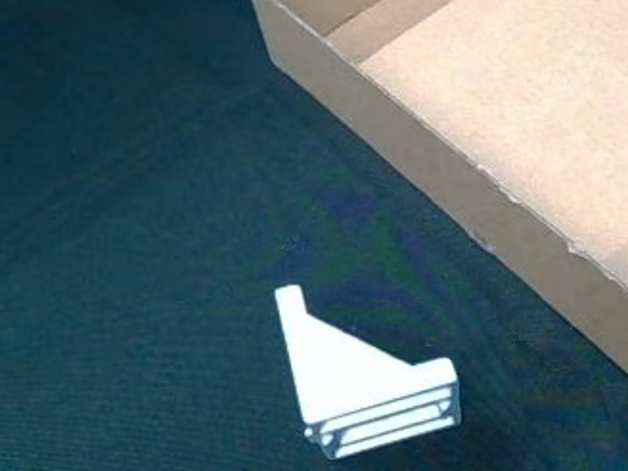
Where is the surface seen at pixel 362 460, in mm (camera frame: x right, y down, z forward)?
(14, 64, 211)

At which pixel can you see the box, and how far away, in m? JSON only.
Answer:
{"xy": [458, 194], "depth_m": 0.235}

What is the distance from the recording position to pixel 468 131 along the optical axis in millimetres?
268

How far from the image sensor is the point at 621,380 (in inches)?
8.31

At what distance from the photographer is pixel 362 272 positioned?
24.5 centimetres

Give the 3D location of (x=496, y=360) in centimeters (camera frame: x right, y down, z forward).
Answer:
(5.5, 3.8, 22.1)

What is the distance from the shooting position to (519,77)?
0.912 ft

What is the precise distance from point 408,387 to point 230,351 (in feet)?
0.24

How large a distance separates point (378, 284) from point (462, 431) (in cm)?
5.6

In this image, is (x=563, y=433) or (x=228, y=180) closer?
(x=563, y=433)

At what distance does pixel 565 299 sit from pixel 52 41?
0.757ft

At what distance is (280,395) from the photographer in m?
0.23

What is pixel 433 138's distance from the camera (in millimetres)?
227

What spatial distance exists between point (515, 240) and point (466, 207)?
2.2 cm

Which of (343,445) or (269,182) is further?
(269,182)

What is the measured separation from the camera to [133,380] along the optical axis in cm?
23.7

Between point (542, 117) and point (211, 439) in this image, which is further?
point (542, 117)

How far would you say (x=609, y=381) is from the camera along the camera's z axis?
0.21 m
